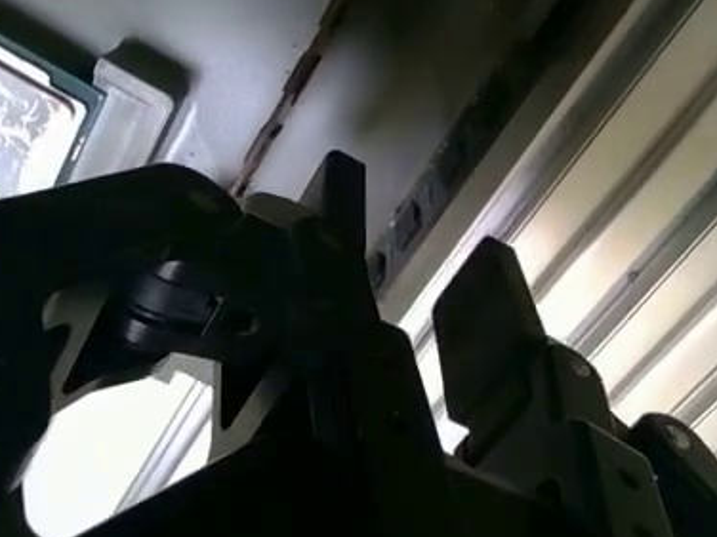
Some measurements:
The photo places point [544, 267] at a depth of 19.3 cm.
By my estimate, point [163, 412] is 22.3 cm from the camera.
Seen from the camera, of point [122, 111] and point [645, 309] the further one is point [645, 309].
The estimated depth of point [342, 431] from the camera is 8.1 cm.
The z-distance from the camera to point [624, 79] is 16.8 cm.
